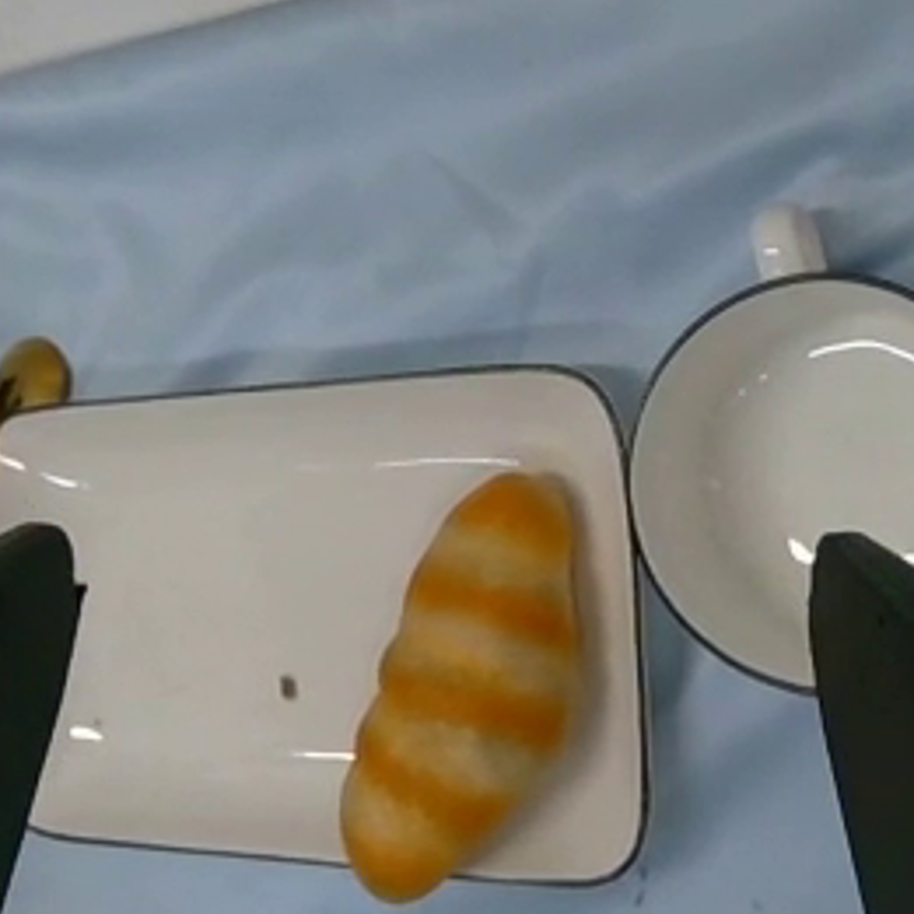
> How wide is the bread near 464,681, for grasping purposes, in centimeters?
5.9 cm
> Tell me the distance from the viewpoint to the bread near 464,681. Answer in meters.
0.391 m
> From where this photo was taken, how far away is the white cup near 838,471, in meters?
0.381 m
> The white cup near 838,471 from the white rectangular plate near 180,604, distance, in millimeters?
235 mm
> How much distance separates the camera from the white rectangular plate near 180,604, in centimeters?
48.2 cm
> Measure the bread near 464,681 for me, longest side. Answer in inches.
5.1 in
